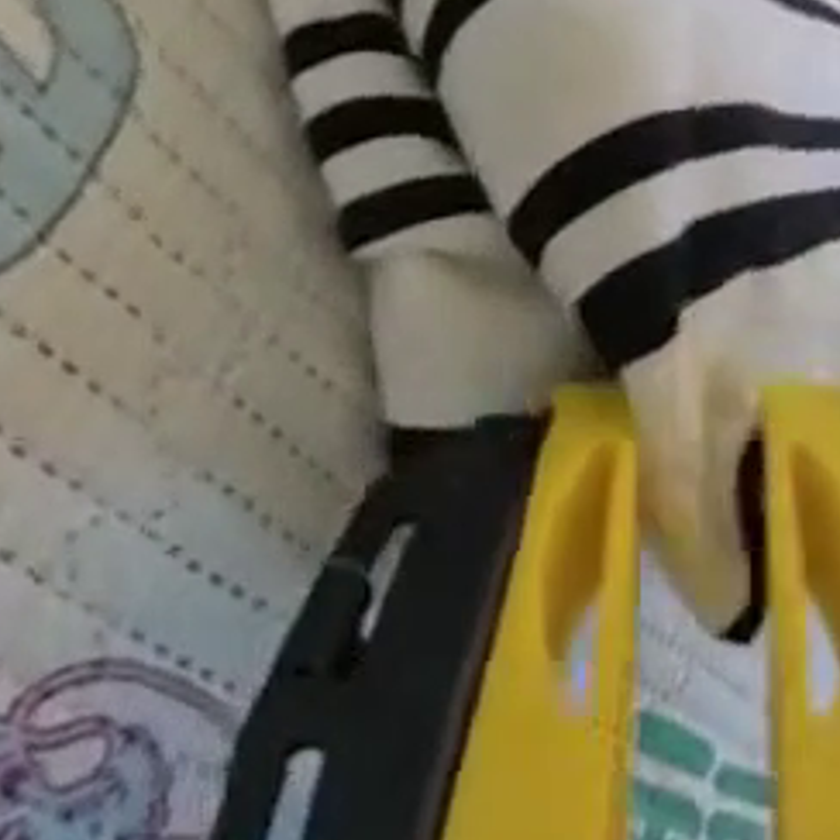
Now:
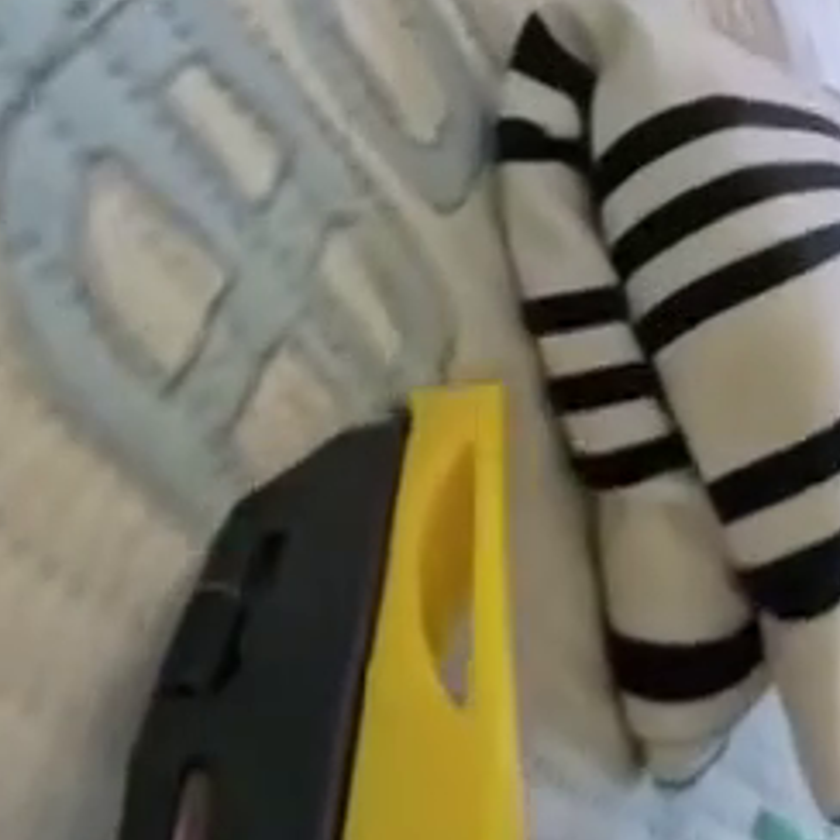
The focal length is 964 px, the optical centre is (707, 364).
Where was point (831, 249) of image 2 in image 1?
out of view
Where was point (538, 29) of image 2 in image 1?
out of view
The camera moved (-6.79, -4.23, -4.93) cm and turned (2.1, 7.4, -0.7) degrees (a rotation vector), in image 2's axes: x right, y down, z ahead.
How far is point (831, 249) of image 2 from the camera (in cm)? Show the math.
In image 1: out of view, so can't triangulate
Depth by eye ≈ 20.7 cm
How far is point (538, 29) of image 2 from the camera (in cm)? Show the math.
In image 1: out of view, so can't triangulate
Depth by eye ≈ 20.2 cm
